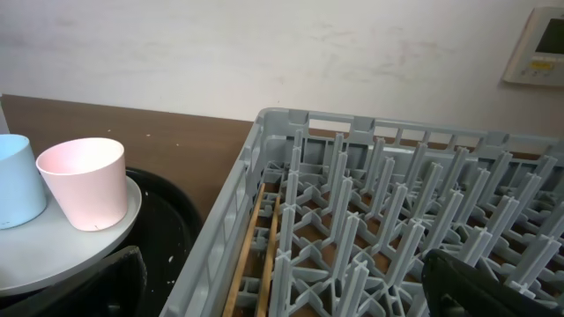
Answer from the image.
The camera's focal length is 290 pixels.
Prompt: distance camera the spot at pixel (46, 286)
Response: Maybe 10.0 inches.

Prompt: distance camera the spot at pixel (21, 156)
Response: Maybe 11.5 inches.

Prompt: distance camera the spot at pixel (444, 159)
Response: Maybe 16.7 inches.

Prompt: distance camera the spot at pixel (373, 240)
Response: Maybe 12.7 inches.

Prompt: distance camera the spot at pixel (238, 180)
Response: Maybe 10.4 inches.

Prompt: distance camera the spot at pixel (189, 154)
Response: Maybe 19.4 inches.

